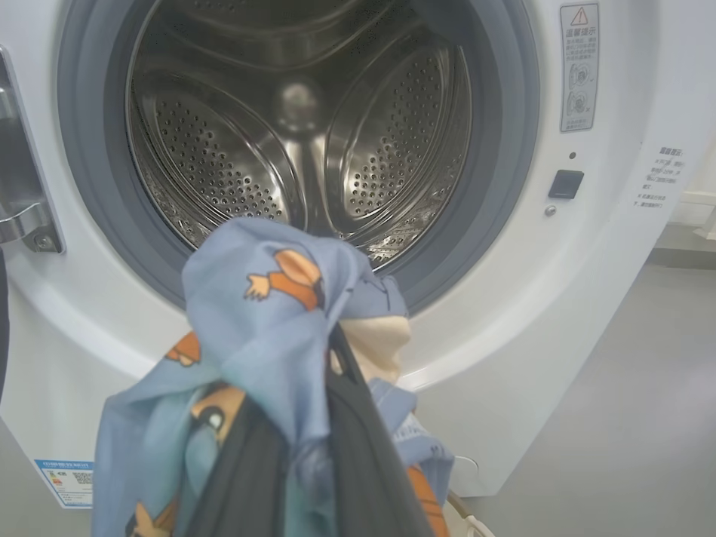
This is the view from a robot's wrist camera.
The surface at (591, 505) appears at a camera distance of 562 millimetres.
The surface at (315, 382) appears at a camera distance of 72 millimetres.
The surface at (706, 68) appears at a camera distance of 263 millimetres.
